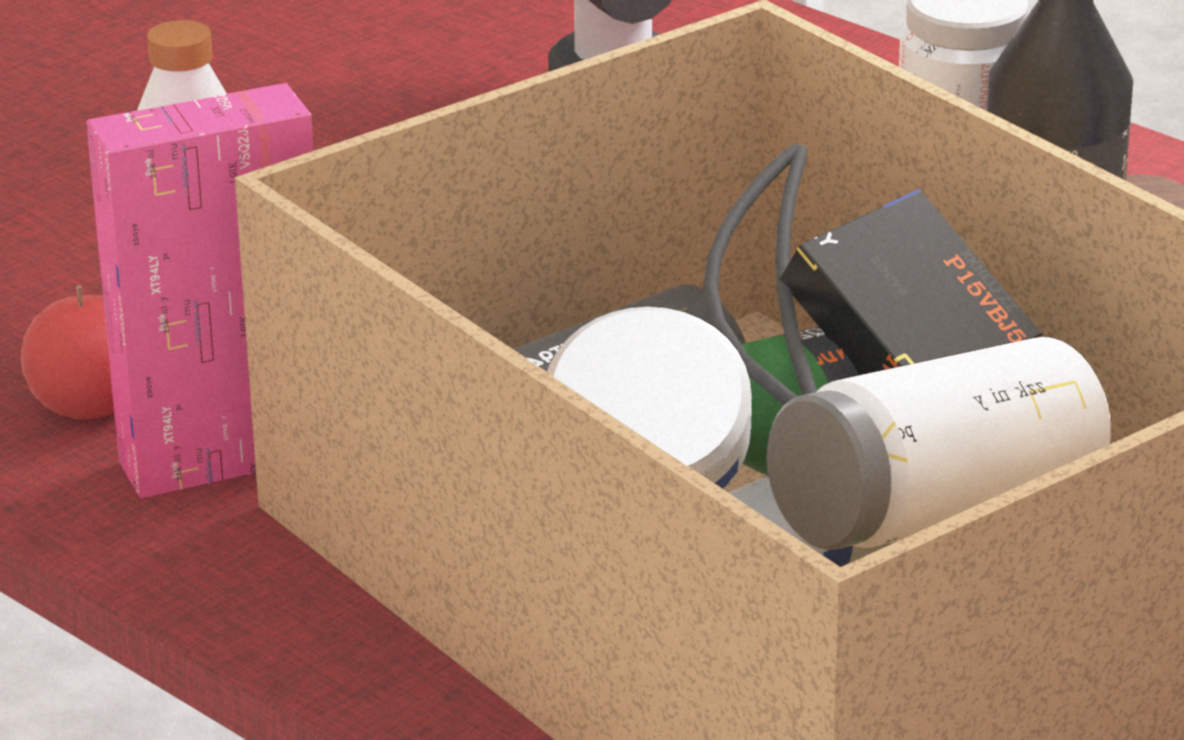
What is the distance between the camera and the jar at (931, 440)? approximately 1.31 meters
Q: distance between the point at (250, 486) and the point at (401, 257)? approximately 0.13 meters
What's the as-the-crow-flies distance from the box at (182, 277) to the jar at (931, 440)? approximately 0.38 meters
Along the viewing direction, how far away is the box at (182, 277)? approximately 1.51 meters
